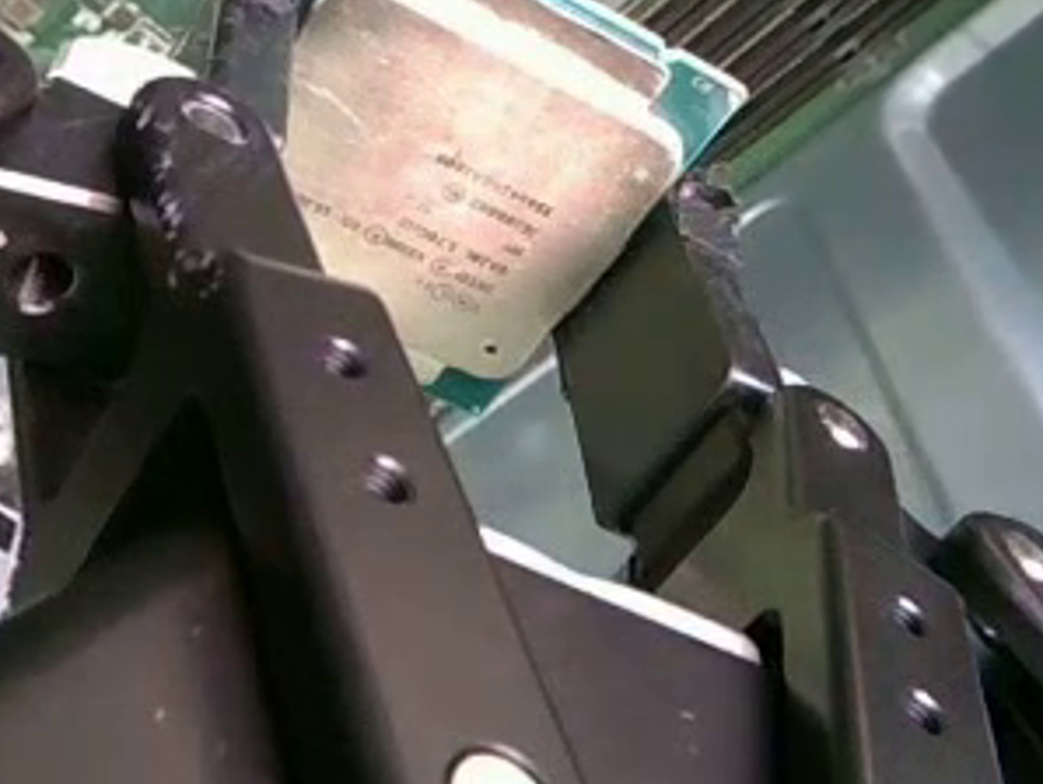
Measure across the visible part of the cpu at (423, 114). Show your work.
Real size ≈ 4.2 cm
Endpoints: (298, 20), (615, 257)
Apparent size = √((615 - 298)² + (257 - 20)²) = 396 px
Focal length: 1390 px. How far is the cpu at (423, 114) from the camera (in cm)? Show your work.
Distance = focal length × real size / apparent size = 1390 × 4.2 / 396 = 14.7 cm
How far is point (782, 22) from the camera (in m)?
0.279
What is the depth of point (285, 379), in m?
0.083
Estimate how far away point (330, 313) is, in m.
0.091
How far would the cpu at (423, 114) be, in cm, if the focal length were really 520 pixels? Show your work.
Distance = focal length × real size / apparent size = 520 × 4.2 / 396 = 5.5 cm
